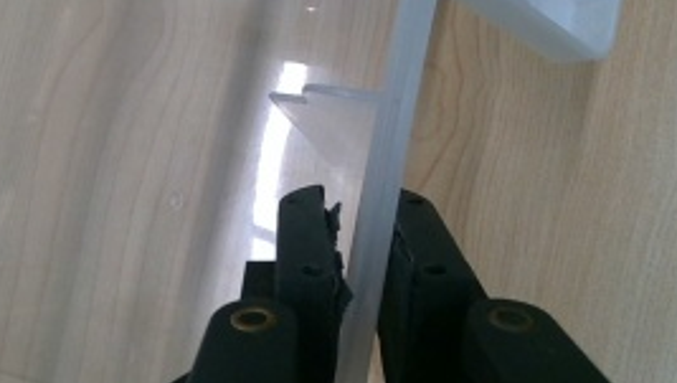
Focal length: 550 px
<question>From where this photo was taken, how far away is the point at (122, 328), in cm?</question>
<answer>The depth is 18.1 cm.</answer>
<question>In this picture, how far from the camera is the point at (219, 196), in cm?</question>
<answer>Roughly 18.3 cm.</answer>
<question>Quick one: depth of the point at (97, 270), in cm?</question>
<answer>About 18.4 cm.</answer>
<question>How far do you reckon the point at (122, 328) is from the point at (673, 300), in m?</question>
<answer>approx 0.171 m</answer>
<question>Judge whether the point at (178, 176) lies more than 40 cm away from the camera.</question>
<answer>No</answer>
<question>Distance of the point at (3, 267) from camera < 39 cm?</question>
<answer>Yes</answer>
